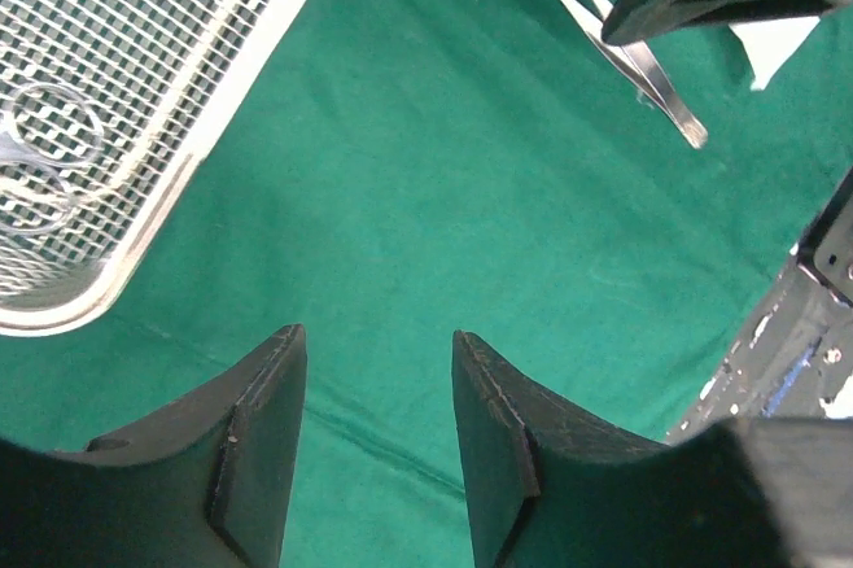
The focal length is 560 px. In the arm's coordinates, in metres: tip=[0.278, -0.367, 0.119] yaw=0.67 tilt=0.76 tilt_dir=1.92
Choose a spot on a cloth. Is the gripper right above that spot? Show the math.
Cloth: at (445, 186)
Spot straight below the gripper: (315, 280)
Gap right in the image ≈ 0.059 m
Gap up in the image ≈ 0.040 m
Image right, in the arm's axes = (cos(yaw), sin(yaw)) = (cos(0.67), sin(0.67)) = (0.784, 0.621)
Image up, in the arm's axes = (-sin(yaw), cos(yaw)) = (-0.621, 0.784)
Move = gap right · image right + gap up · image up = 0.059 · (0.784, 0.621) + 0.040 · (-0.621, 0.784) = (0.021, 0.068) m
Goal = tip + move = (0.278, -0.367) + (0.021, 0.068) = (0.299, -0.299) m
Length of the move = √(0.021² + 0.068²) = 0.071 m
Lined up (within 0.02 m)? 0.071 ≥ 0.02, so no
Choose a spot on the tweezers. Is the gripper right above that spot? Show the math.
Tweezers: at (631, 59)
Spot straight below the gripper: (315, 280)
Gap right in the image ≈ 0.153 m
Gap up in the image ≈ 0.100 m
Image right, in the arm's axes = (cos(yaw), sin(yaw)) = (cos(0.67), sin(0.67)) = (0.784, 0.621)
Image up, in the arm's axes = (-sin(yaw), cos(yaw)) = (-0.621, 0.784)
Move = gap right · image right + gap up · image up = 0.153 · (0.784, 0.621) + 0.100 · (-0.621, 0.784) = (0.058, 0.173) m
Goal = tip + move = (0.278, -0.367) + (0.058, 0.173) = (0.336, -0.194) m
Length of the move = √(0.058² + 0.173²) = 0.182 m
Lined up (within 0.02 m)? 0.182 ≥ 0.02, so no
